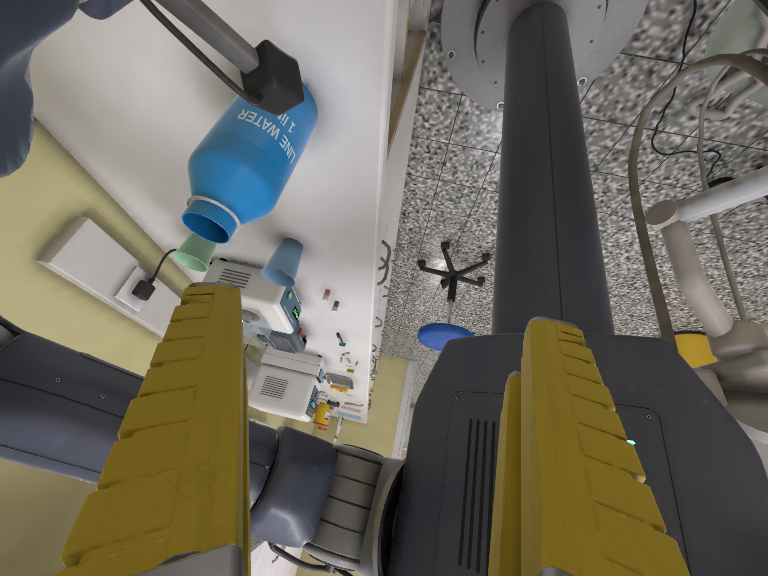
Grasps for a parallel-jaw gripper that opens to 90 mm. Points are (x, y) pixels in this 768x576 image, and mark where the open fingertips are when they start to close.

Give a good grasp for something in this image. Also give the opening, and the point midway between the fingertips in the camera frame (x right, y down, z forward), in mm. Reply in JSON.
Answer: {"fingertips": [[267, 252], [303, 265]], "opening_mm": 73, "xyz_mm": [-198, -58, 631]}

